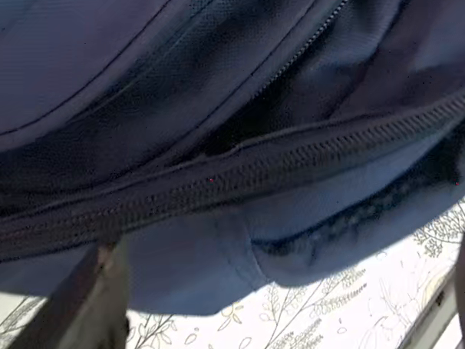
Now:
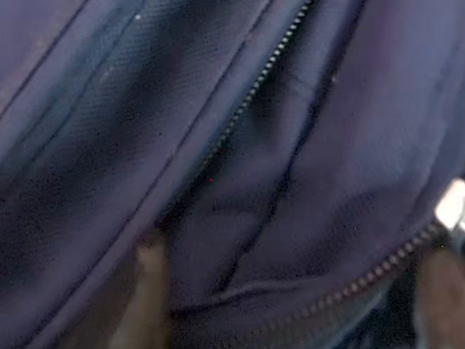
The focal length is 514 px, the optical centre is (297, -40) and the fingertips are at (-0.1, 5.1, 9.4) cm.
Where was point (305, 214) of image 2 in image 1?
[389, 76]
